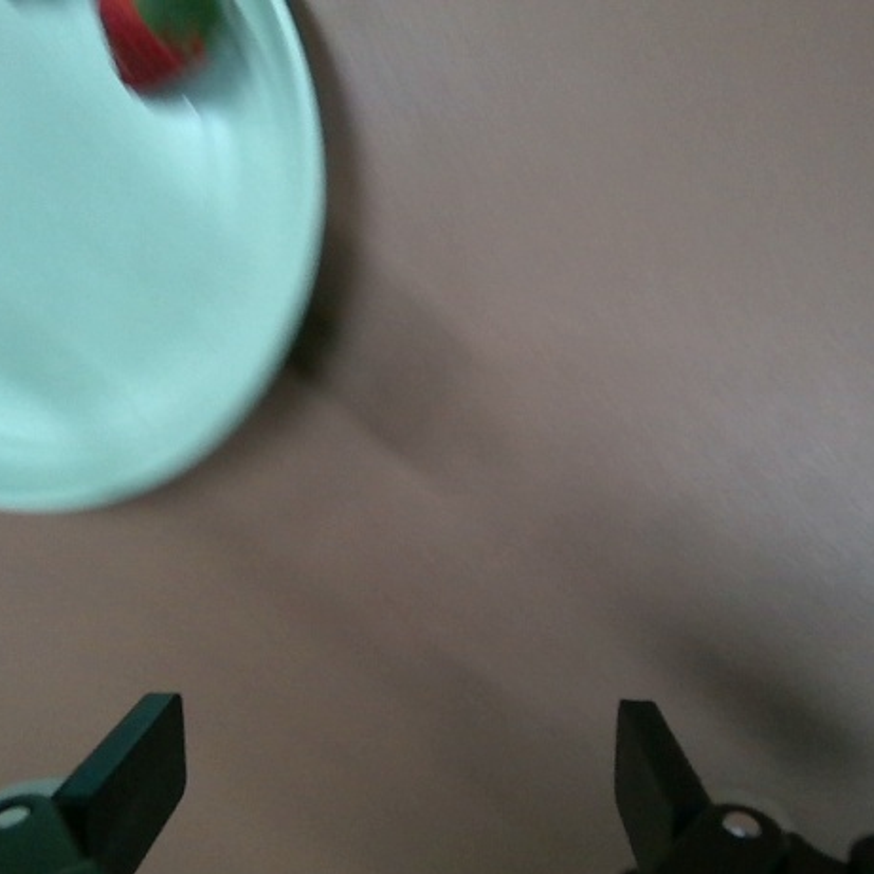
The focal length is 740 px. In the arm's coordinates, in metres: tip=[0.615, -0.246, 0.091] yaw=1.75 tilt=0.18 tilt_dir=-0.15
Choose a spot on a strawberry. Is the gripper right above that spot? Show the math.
Strawberry: at (158, 38)
Spot straight below the gripper: (432, 576)
Gap right in the image ≈ -0.063 m
Gap up in the image ≈ 0.160 m
Image right, in the arm's axes = (cos(yaw), sin(yaw)) = (cos(1.75), sin(1.75)) = (-0.178, 0.984)
Image up, in the arm's axes = (-sin(yaw), cos(yaw)) = (-0.984, -0.178)
Move = gap right × image right + gap up × image up = -0.063 × (-0.178, 0.984) + 0.160 × (-0.984, -0.178) = (-0.146, -0.090) m
New position = tip + move = (0.615, -0.246) + (-0.146, -0.090) = (0.469, -0.336) m
Distance to move = √((-0.146)² + (-0.090)²) = 0.172 m
Lined up (within 0.02 m)? 0.172 ≥ 0.02, so no
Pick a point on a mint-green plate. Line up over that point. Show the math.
Mint-green plate: at (76, 256)
Spot straight below the gripper: (432, 576)
Gap right in the image ≈ -0.106 m
Gap up in the image ≈ 0.109 m
Image right, in the arm's axes = (cos(yaw), sin(yaw)) = (cos(1.75), sin(1.75)) = (-0.178, 0.984)
Image up, in the arm's axes = (-sin(yaw), cos(yaw)) = (-0.984, -0.178)
Move = gap right × image right + gap up × image up = -0.106 × (-0.178, 0.984) + 0.109 × (-0.984, -0.178) = (-0.088, -0.124) m
New position = tip + move = (0.615, -0.246) + (-0.088, -0.124) = (0.527, -0.370) m
Distance to move = √((-0.088)² + (-0.124)²) = 0.152 m
Lined up before moving (within 0.02 m)? 0.152 ≥ 0.02, so no
